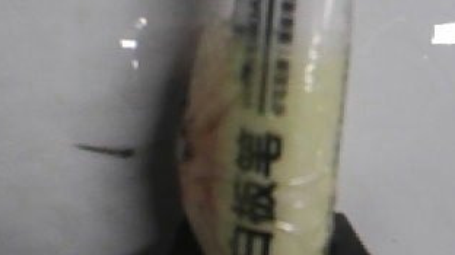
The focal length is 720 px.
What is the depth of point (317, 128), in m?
0.10
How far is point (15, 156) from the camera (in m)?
0.11
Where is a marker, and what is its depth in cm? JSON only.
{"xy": [263, 115], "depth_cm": 9.4}
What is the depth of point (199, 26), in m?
0.11
